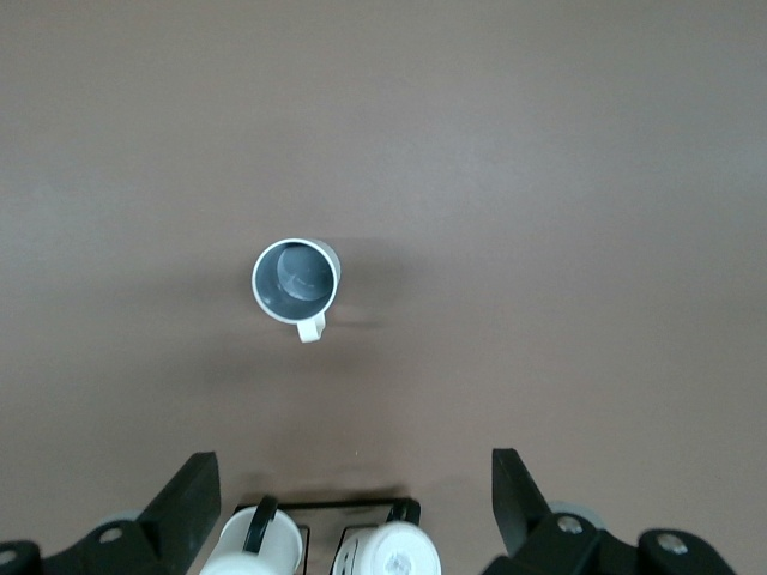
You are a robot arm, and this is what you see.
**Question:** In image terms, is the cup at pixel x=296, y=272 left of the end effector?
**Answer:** Yes.

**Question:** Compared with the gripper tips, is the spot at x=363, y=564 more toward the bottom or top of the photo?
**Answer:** The spot at x=363, y=564 is nearer the bottom of the photo than the gripper tips.

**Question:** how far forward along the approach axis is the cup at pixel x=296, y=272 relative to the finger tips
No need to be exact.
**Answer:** That'd be 0.39m.

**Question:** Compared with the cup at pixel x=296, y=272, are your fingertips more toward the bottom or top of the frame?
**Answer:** The fingertips are closer to the bottom edge than the cup at pixel x=296, y=272.

